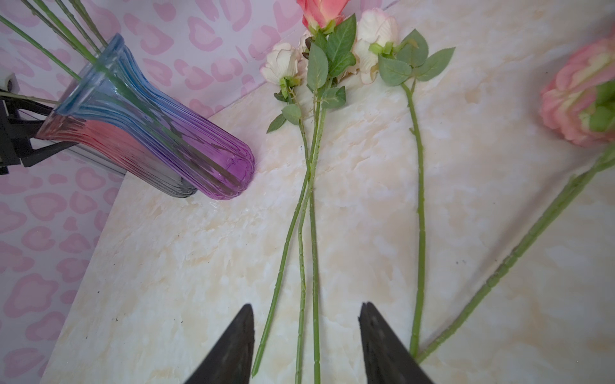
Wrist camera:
Towing the cream-budded rose at (282, 58) and the vase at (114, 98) away from the lens together, is the cream-budded rose at (282, 58) the trailing one?
=> no
If this photo were rotated 90 degrees clockwise, would the cream-budded rose at (282, 58) end up above or below the vase?
=> below
Imagine looking back at the camera from the far side of the scene. Would the cream-budded rose at (282, 58) be on your left or right compared to the vase?
=> left
Does `assert z(the vase) >= z(the cream-budded rose at (282, 58))` pass, with z the distance along the camera's optical axis?
=> no
